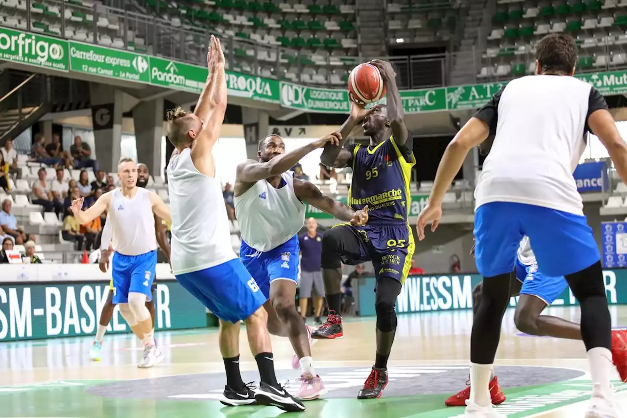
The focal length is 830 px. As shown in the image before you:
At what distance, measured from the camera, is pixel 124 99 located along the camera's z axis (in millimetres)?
25375

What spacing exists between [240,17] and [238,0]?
34.0 inches

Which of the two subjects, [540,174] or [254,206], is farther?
[254,206]

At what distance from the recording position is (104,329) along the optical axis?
415 inches

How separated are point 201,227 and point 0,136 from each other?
20.5 m

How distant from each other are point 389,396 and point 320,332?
76 centimetres

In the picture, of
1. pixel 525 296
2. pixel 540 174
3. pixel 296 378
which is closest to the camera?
pixel 540 174

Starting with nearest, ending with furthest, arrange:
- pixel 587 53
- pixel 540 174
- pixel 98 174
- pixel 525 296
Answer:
pixel 540 174 < pixel 525 296 < pixel 98 174 < pixel 587 53

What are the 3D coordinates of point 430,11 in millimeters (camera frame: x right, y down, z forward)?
(4528, -7619, 31875)

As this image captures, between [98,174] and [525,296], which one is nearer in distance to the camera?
[525,296]

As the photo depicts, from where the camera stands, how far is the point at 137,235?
9547 mm

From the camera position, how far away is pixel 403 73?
27.6 metres

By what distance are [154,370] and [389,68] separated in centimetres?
414

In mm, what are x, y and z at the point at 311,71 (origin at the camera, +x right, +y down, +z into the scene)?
(-72, -4487, 27016)

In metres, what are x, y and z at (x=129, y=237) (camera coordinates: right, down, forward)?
(-2.13, 0.33, 9.54)

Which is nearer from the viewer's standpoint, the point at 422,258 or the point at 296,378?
the point at 296,378

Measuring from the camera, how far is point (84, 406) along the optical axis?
6.06 metres

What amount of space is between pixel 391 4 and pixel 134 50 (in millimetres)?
13984

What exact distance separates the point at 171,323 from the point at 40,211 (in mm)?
5190

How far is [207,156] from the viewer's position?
18.5 ft

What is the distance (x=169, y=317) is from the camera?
16.4 meters

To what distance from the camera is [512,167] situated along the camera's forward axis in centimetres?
411

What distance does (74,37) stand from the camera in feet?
64.6
